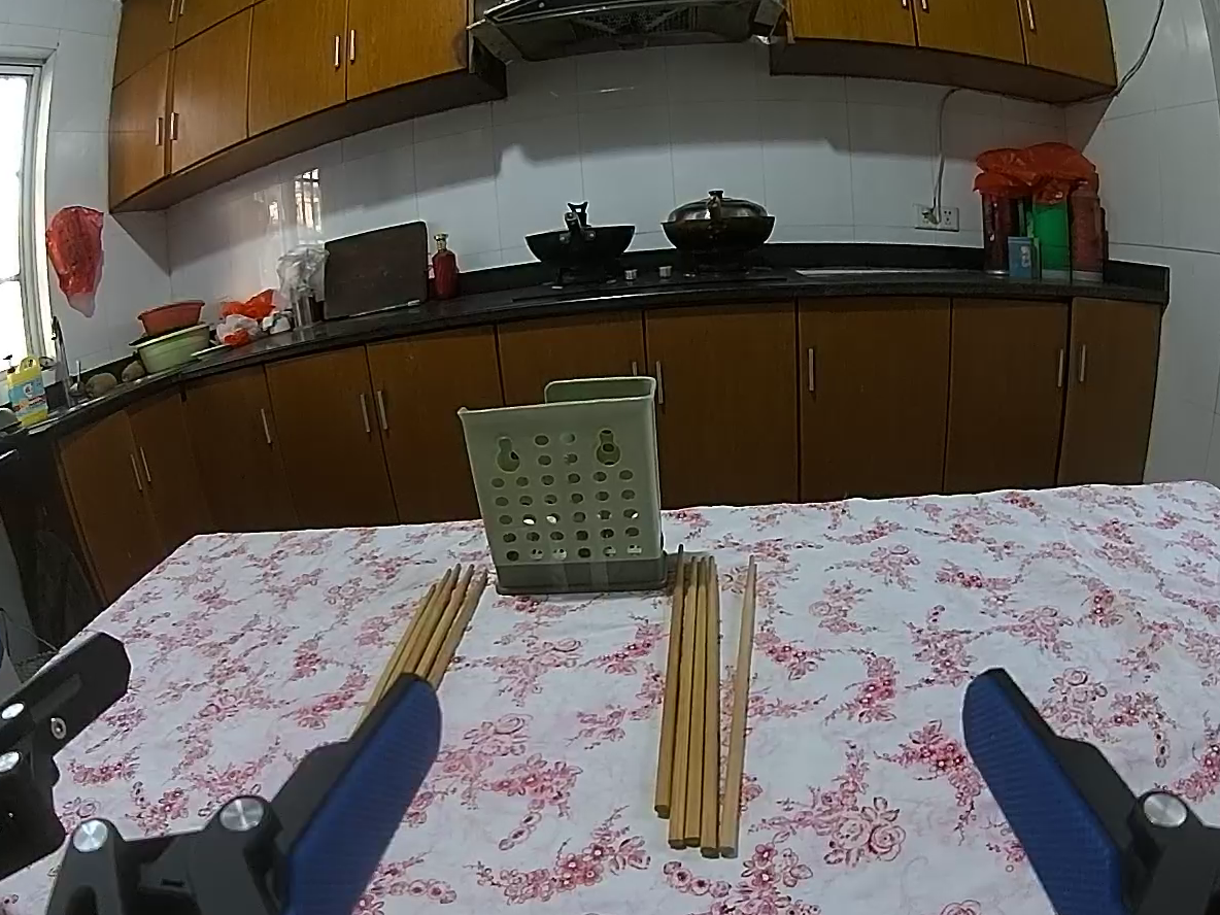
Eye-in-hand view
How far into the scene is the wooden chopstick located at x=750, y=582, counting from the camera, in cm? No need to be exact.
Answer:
Approx. 46cm
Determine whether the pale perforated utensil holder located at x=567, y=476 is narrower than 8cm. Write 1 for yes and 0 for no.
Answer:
0
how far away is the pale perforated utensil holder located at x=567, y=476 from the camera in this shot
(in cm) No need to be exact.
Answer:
Approx. 43cm
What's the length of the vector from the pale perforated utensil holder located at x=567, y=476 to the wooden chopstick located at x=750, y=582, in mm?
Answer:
Approx. 153mm
